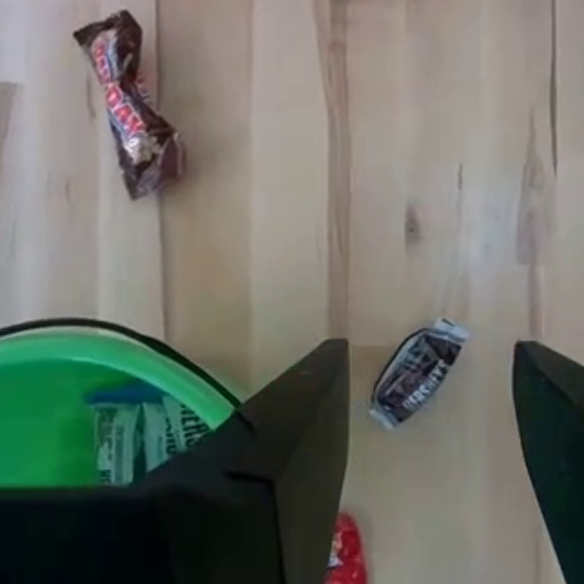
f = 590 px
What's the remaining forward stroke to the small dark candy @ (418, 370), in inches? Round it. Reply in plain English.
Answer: The axial distance from the jaws to the small dark candy @ (418, 370) is 7 inches.
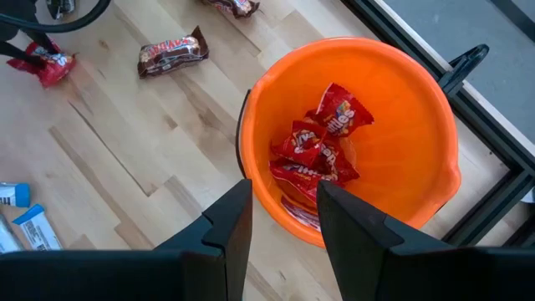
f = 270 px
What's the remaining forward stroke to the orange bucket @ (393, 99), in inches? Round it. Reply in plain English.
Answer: The axial distance from the jaws to the orange bucket @ (393, 99) is 6 inches.
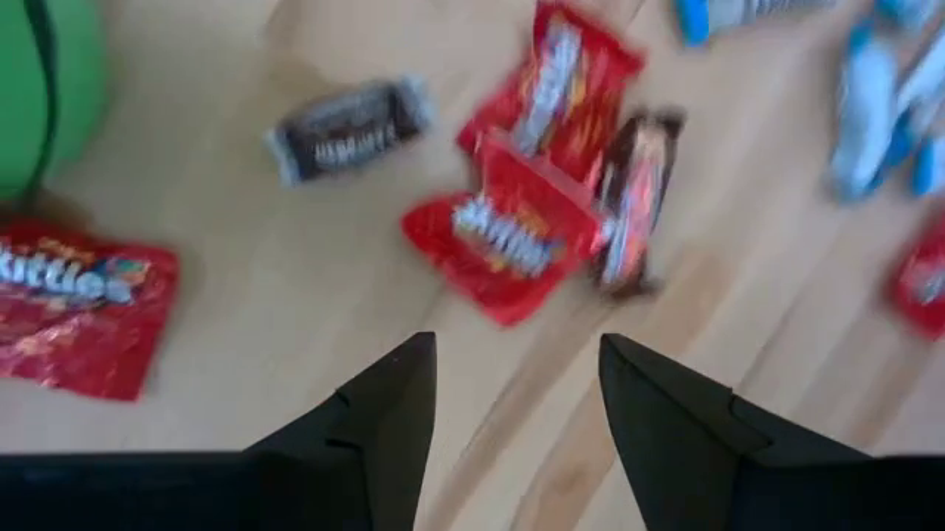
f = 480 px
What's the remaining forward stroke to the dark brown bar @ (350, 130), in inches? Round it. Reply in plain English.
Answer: The axial distance from the jaws to the dark brown bar @ (350, 130) is 4 inches.
